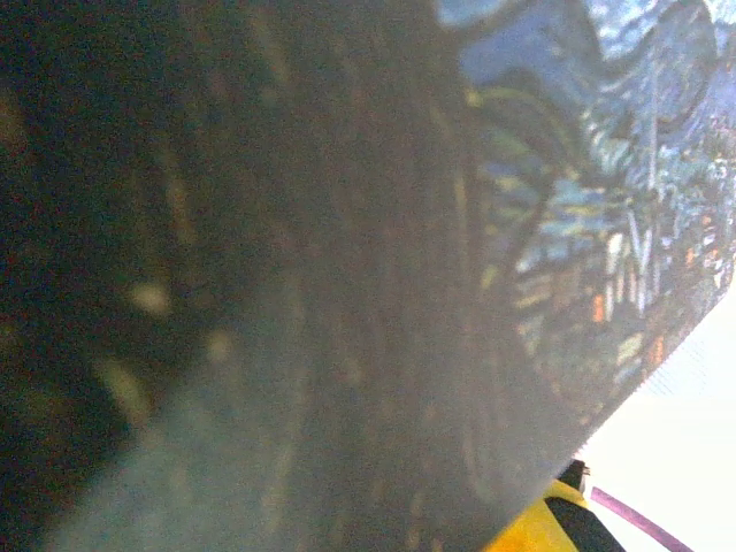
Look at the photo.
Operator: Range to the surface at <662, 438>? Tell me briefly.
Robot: Around 0.66 meters.
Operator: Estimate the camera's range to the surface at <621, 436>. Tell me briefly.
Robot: Roughly 0.68 meters.
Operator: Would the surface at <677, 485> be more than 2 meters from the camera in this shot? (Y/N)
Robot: N
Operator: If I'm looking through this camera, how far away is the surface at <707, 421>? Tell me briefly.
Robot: Its depth is about 0.66 meters.
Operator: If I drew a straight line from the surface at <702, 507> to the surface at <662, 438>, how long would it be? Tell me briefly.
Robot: About 0.10 meters.
